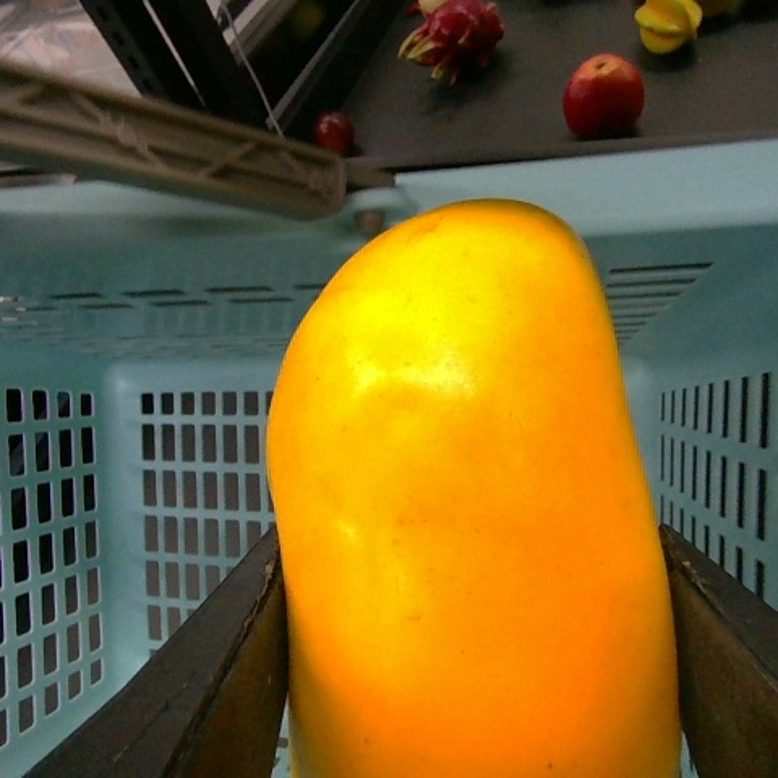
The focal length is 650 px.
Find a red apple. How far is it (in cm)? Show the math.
Position in the image: (603, 96)
Opposite edges: (563, 96), (644, 96)
Apparent size = 644 − 563 = 81 px
Actual size ≈ 9.0 cm
Distance = focal length × actual size / apparent size = 650 × 9.0 / 81 = 72.2 cm
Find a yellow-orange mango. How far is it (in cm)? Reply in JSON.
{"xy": [470, 503], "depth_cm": 7.3}
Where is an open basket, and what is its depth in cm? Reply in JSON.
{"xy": [51, 487], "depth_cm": 35.6}
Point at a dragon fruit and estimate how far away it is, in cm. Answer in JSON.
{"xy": [451, 38], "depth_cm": 85.9}
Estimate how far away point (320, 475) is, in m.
0.079
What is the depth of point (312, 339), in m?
0.083
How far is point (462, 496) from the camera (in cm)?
7.3
